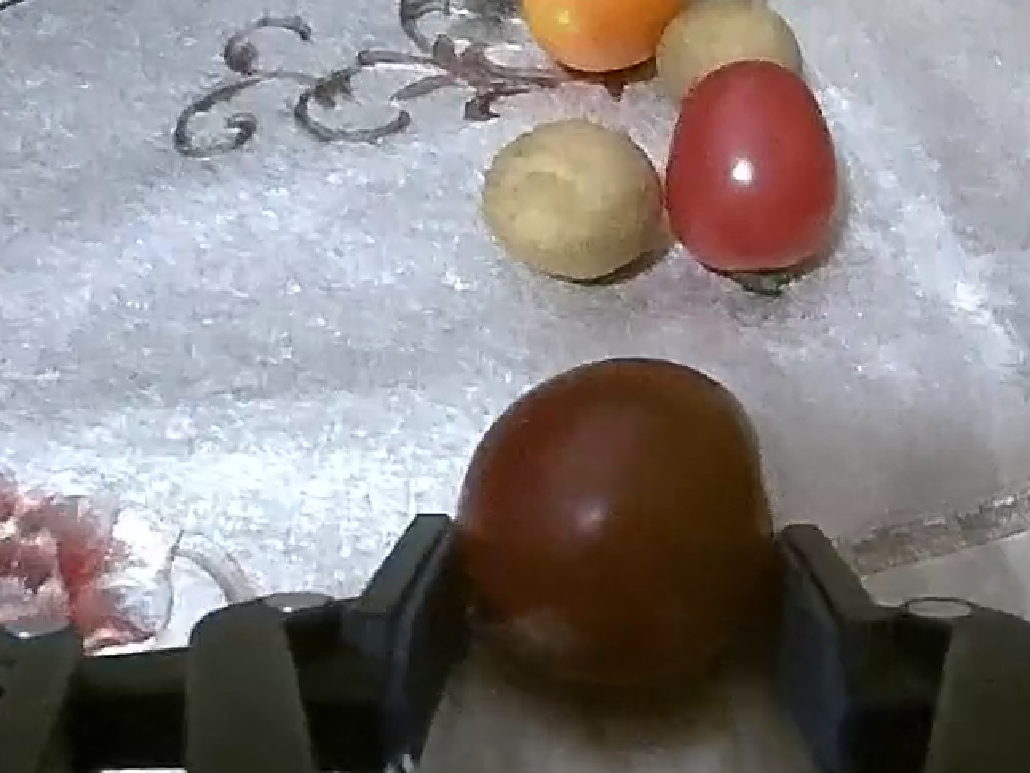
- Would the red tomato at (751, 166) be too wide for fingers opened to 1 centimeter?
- yes
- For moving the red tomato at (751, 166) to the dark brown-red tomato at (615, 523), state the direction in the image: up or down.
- down
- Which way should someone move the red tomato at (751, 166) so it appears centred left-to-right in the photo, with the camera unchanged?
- left
